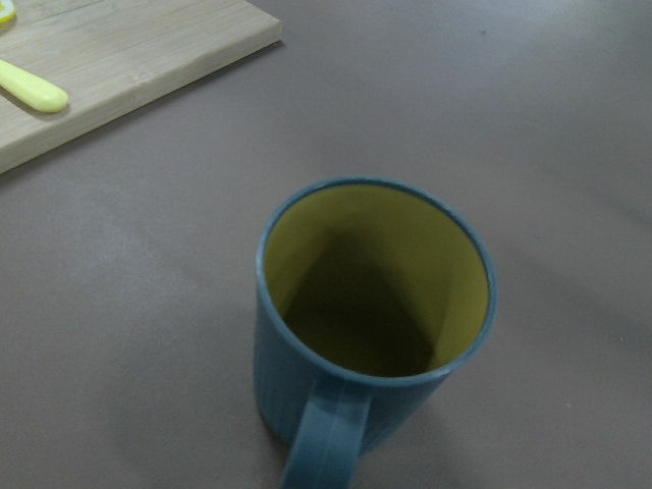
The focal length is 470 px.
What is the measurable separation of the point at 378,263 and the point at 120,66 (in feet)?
0.805

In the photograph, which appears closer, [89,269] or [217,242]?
[89,269]

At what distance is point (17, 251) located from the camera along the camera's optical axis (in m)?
0.248

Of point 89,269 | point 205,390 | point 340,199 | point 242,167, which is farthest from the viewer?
point 242,167

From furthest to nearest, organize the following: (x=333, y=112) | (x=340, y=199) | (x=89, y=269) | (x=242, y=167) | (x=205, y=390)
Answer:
1. (x=333, y=112)
2. (x=242, y=167)
3. (x=89, y=269)
4. (x=205, y=390)
5. (x=340, y=199)

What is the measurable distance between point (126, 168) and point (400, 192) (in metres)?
0.192

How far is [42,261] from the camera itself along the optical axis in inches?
9.72

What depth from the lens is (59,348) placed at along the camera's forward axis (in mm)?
220

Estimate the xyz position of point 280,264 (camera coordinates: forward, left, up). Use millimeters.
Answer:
(189, 18, -7)

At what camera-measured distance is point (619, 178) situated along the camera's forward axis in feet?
1.223

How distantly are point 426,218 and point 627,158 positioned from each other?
0.985ft

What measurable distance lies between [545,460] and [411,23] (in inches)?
16.31

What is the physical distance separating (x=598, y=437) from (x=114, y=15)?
1.414 ft

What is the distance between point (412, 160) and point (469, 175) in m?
0.043

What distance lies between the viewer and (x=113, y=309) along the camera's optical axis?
23.7 cm

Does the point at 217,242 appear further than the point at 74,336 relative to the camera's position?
Yes

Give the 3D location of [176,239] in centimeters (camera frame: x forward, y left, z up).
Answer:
(26.9, 8.5, 0.4)

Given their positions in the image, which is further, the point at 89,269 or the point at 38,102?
the point at 38,102

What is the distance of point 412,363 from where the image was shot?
0.226m

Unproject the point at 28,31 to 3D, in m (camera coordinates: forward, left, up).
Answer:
(0.340, 0.215, 0.156)

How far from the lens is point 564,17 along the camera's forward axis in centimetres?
55.0

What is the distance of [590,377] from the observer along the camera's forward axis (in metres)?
0.257

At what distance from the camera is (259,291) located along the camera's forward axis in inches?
5.83
